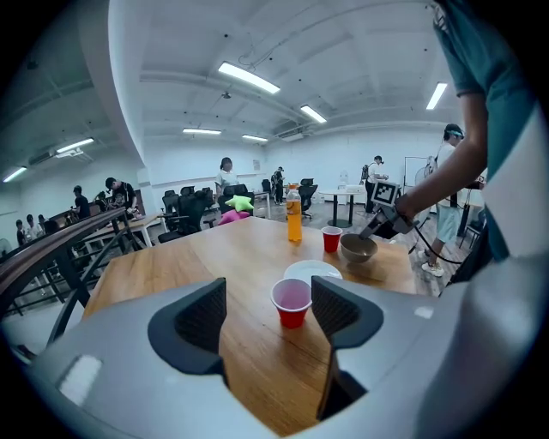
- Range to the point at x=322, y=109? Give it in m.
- Around 3.793 m
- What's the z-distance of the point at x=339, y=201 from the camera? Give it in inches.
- Around 180.7 in
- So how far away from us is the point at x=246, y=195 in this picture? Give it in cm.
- Around 186.0 cm
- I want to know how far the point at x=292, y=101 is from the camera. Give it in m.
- Around 3.375 m
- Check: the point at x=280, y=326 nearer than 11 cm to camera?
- No
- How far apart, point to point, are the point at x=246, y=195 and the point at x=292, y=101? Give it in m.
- Around 3.944 m
